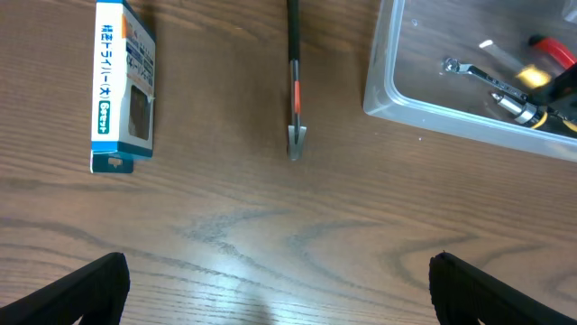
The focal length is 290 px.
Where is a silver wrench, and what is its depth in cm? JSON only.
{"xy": [453, 66], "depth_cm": 34.4}
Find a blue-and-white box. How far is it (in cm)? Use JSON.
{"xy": [124, 41], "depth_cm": 24.3}
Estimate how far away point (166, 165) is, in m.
0.311
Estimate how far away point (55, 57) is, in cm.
30.7
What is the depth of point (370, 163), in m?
0.330
